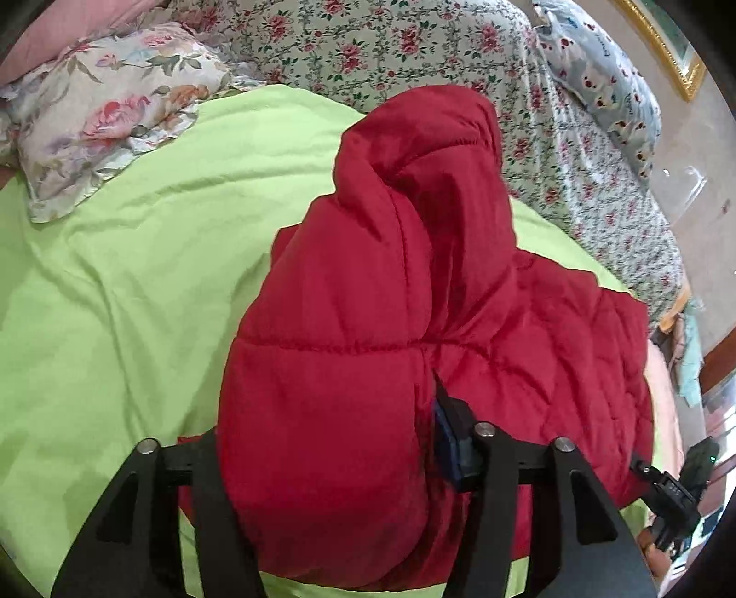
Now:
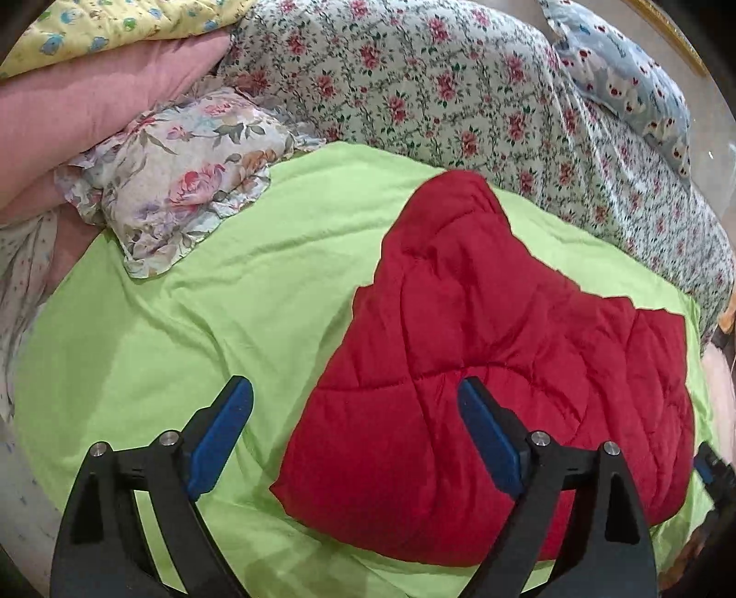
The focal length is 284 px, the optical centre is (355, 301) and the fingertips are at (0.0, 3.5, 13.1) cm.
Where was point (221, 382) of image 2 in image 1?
[109, 345]
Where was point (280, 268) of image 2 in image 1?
[190, 210]
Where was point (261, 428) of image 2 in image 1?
[153, 408]
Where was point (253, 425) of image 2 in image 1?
[141, 403]
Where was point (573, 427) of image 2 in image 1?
[541, 409]
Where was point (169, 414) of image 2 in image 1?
[50, 387]
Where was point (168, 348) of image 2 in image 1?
[56, 304]
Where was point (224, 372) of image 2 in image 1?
[112, 333]
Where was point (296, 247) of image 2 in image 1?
[212, 187]
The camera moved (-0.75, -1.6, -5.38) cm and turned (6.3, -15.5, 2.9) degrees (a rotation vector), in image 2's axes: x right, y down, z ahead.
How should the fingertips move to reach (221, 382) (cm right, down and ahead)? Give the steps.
In image 1: (109, 345)
Lens distortion: too large to triangulate
Depth by eye ≈ 23.8 cm
Right of the camera ≈ -12.5 cm
Down from the camera ≈ 7.6 cm
Offset = (right, down, depth) − fingertips = (-12.5, 7.6, 23.8) − (0.0, 3.5, 13.1) = (-12.5, 4.1, 10.7) cm
Between the fingers? no
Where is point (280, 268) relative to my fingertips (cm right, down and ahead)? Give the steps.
In image 1: (190, 210)
Lens distortion: too large to triangulate
Depth by eye ≈ 33.2 cm
Right of the camera = (x − centre x) × depth / focal length = (280 − 355) × 33.2 / 284 = -8.8 cm
Down from the camera = (y − centre y) × depth / focal length = (268 − 301) × 33.2 / 284 = -3.9 cm
Offset = (right, down, depth) − fingertips = (-8.8, -3.9, 33.2) − (0.0, 3.5, 13.1) = (-8.8, -7.4, 20.1) cm
Between the fingers? no
